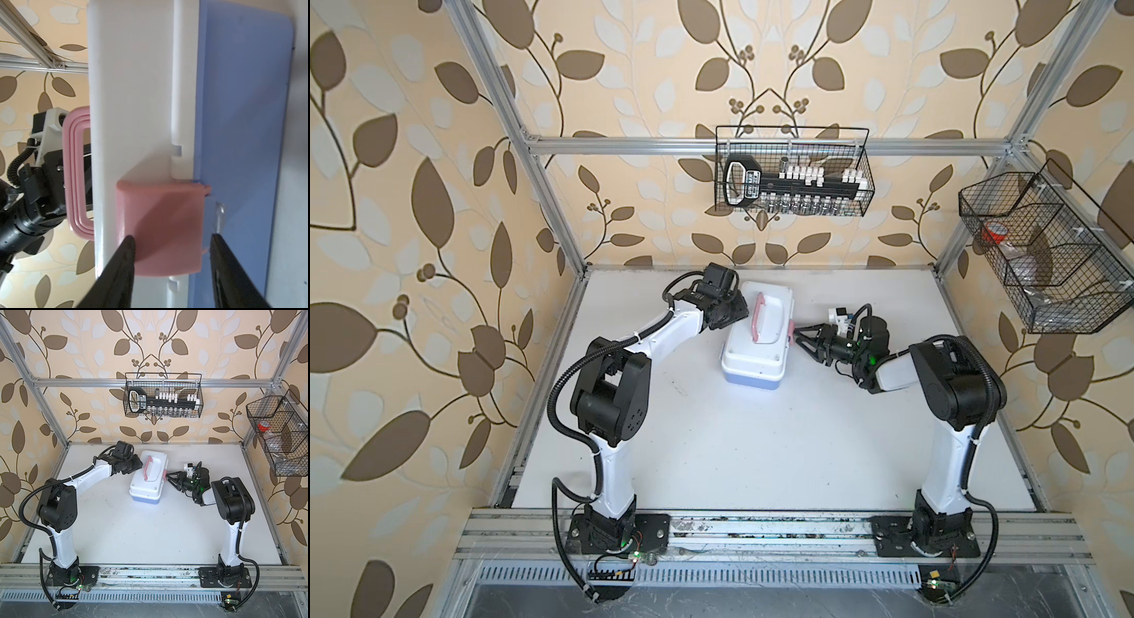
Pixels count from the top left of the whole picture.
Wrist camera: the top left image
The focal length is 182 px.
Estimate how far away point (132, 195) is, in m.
0.09
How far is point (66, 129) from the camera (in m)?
0.16
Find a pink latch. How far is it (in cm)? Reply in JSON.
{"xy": [165, 224], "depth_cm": 9.6}
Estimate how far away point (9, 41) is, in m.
0.57
